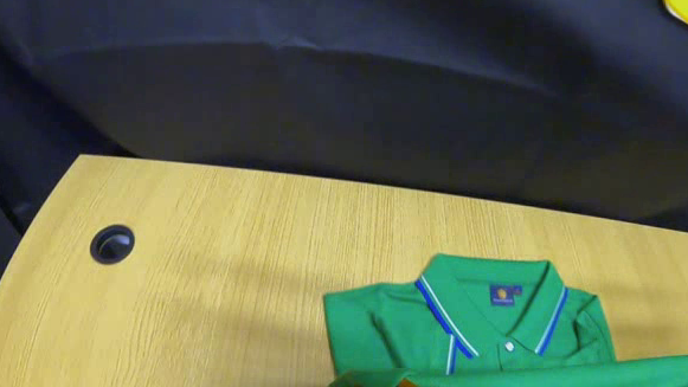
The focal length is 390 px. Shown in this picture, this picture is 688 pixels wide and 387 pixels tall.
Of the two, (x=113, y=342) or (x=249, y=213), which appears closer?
(x=113, y=342)

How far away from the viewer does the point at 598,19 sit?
271mm

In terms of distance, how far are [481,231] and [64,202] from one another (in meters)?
0.566

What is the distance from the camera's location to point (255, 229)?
421 millimetres

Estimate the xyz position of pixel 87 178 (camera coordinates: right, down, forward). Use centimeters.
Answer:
(-38.1, -3.7, 46.6)

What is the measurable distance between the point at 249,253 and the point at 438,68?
29.1 centimetres

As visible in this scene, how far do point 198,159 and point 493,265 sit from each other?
15.55 inches

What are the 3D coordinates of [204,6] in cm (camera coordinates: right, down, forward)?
(-14.3, -21.2, 31.6)

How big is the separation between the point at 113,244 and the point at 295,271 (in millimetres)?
227

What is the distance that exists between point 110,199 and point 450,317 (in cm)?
44.8

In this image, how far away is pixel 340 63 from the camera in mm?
355

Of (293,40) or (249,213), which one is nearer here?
(293,40)

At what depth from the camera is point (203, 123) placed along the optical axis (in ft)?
1.402

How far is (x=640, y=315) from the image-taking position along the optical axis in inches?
13.71

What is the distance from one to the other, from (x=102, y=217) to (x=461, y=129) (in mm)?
453

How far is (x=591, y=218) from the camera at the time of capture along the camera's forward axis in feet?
1.560

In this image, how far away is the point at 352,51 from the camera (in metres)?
0.344

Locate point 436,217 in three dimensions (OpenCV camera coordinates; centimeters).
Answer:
(11.3, 3.2, 45.2)

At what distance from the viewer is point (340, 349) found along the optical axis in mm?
308

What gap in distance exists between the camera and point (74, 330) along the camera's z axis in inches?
11.94
